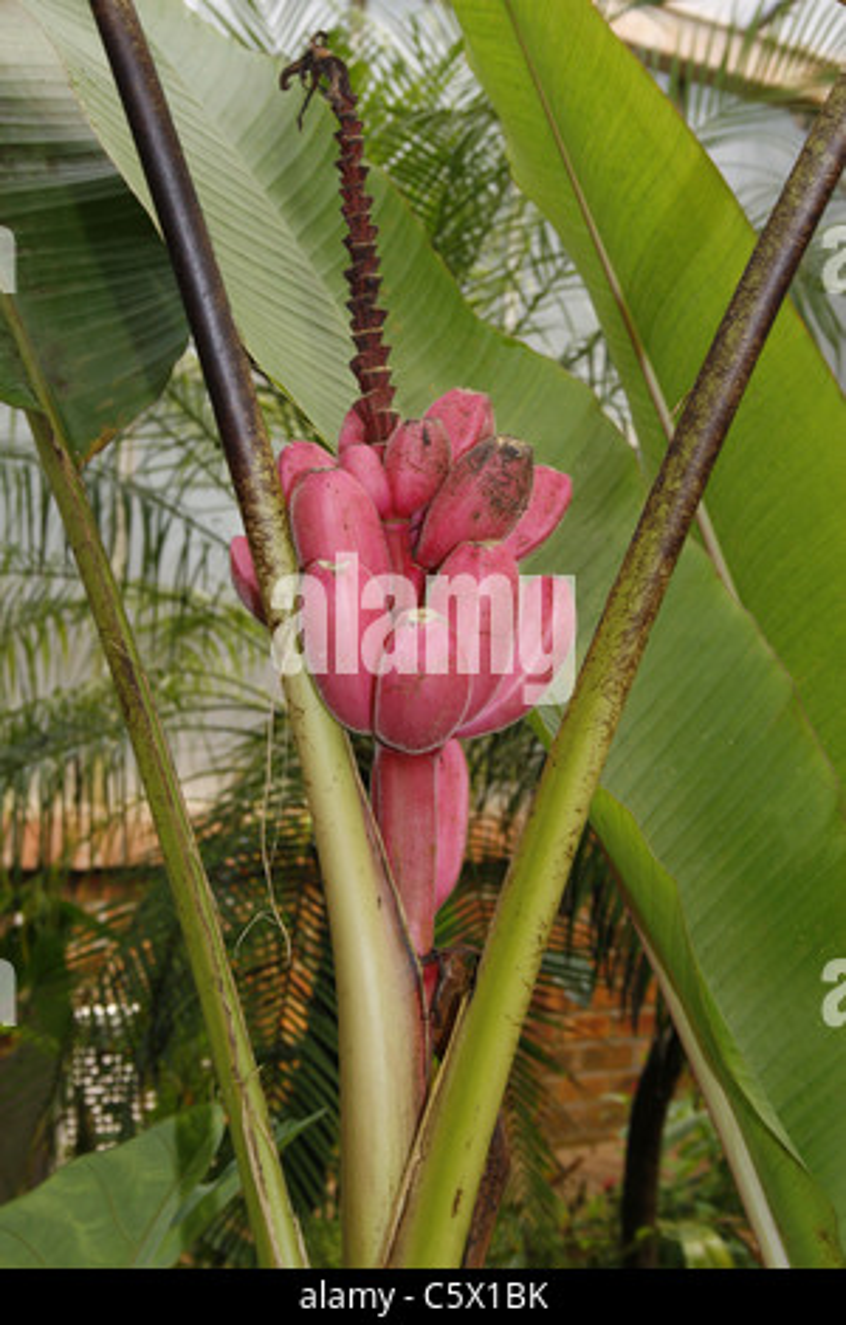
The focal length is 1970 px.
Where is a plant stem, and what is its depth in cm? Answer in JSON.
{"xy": [181, 869], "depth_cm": 64.2}
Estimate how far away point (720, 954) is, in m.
0.810
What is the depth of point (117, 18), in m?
0.602
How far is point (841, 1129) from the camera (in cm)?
77.9
